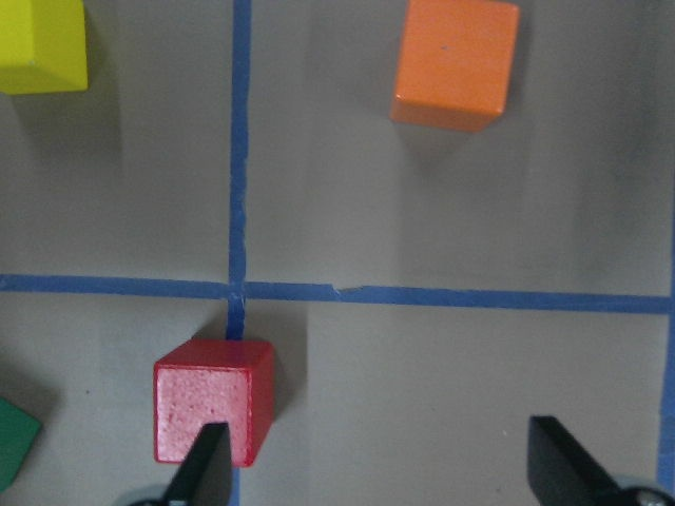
Q: How far ahead of the fingertips is the green cube, measured along the gripper's pointing direction?
a. 22 cm
b. 11 cm
A: b
Q: Does the red block appear on the right-hand side relative to the gripper?
a. No
b. Yes
A: a
Q: What is the projected distance from the fingertips to the red block along the approach direction?
a. 2 cm
b. 4 cm
c. 1 cm
d. 7 cm
A: d
Q: Does aligning the hand with the green cube involve moving right?
a. Yes
b. No
A: b
